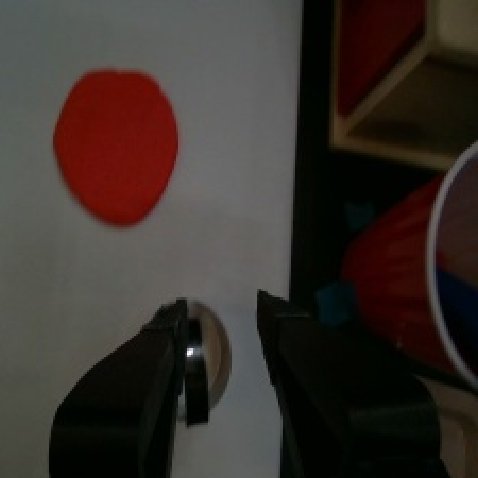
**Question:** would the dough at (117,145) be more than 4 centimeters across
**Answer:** Yes.

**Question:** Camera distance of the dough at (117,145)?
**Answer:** Approx. 22.6 centimeters.

